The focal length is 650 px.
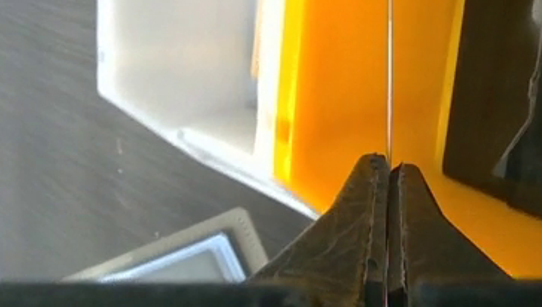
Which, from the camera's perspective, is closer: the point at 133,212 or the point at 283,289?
the point at 283,289

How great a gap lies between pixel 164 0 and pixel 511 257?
0.19m

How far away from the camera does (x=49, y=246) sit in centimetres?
59.5

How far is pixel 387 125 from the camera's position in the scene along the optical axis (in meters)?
0.23

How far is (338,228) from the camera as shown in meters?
0.10

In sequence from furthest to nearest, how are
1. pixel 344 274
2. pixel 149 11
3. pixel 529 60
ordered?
pixel 149 11
pixel 529 60
pixel 344 274

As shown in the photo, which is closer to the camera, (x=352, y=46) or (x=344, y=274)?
(x=344, y=274)

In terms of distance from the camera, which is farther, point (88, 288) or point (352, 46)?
point (352, 46)

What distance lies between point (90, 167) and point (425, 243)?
0.45m

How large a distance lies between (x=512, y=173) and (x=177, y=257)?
16.0cm

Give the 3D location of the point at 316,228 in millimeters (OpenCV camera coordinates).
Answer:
(7, 11, 100)

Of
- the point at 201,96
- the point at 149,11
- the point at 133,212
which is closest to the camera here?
the point at 149,11

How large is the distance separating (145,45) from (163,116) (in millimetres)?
34

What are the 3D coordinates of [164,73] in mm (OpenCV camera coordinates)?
(-47, -37, 310)

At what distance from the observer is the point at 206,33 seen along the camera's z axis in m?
0.32

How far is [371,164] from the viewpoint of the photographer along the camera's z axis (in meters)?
0.13

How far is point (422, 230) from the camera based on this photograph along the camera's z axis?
0.314 feet

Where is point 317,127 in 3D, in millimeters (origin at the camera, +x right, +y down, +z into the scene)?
(16, -9, 211)

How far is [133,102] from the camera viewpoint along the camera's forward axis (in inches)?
11.97

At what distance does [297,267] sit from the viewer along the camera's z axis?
3.33 inches

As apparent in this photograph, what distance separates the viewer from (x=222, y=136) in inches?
12.11

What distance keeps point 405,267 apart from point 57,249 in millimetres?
541

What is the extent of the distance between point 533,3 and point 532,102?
0.03m
